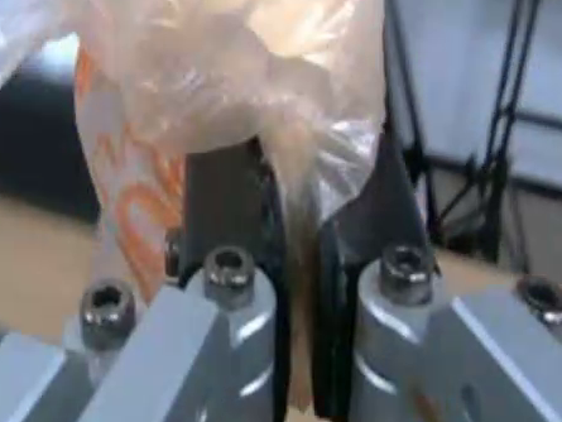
Q: Using depth, how far is the point at (325, 113) from the point at (231, 124)?
1: 3.1 cm
2: 9.1 cm
3: 5.3 cm
4: 1.8 cm
A: 4
Q: what is distance between the point at (547, 28) and the point at (299, 8)
1: 1209.5 cm
2: 583.8 cm
3: 281.8 cm
4: 136.0 cm
A: 3
Q: What's the z-distance of the point at (368, 163) from the camera?
1: 16.9 cm
2: 12.0 cm
A: 2
Q: distance from camera to the point at (299, 8)?
1: 5.7 cm
2: 8.2 cm
3: 11.8 cm
A: 3
